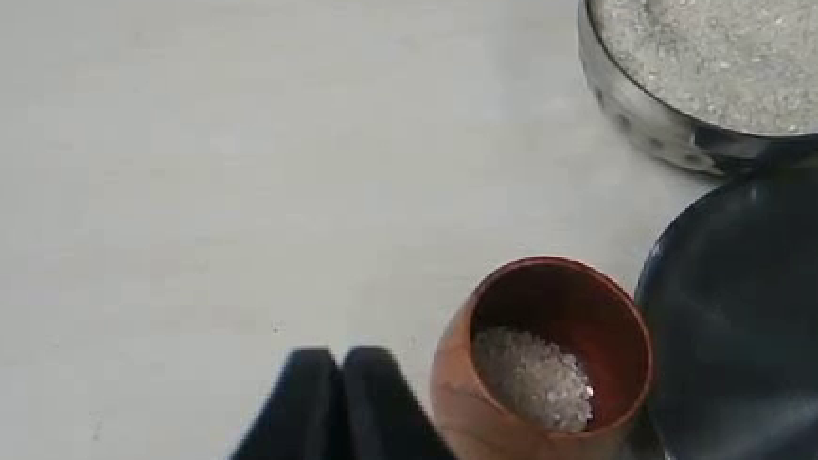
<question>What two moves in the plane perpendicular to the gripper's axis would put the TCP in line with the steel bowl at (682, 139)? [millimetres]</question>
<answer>152 mm to the right, 57 mm down.</answer>
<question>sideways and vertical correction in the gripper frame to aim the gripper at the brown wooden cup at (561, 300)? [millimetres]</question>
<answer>87 mm to the right, 98 mm down.</answer>
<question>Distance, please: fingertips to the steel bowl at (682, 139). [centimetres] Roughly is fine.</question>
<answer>33 cm.</answer>
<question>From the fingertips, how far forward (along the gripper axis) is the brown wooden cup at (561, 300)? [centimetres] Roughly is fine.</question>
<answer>21 cm.</answer>
